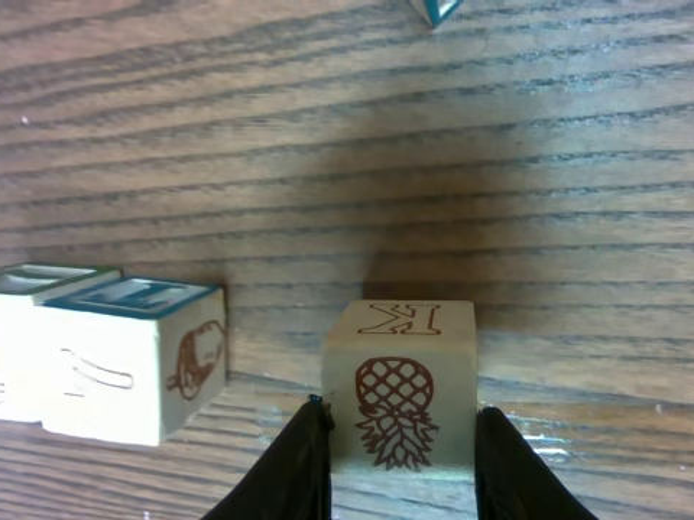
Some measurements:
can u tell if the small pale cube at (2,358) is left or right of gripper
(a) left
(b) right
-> a
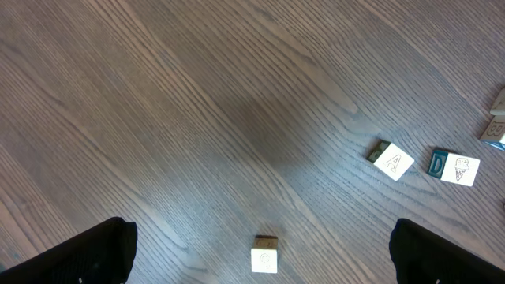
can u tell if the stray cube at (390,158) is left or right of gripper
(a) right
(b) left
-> a
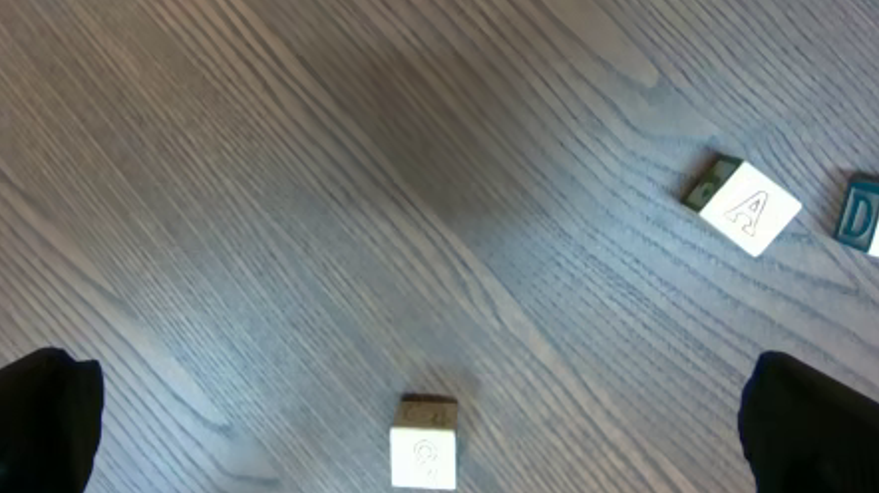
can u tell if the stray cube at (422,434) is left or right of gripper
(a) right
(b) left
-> a
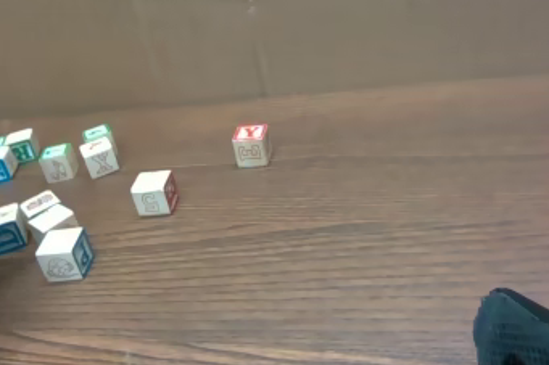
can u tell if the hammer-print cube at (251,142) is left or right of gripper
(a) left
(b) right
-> b
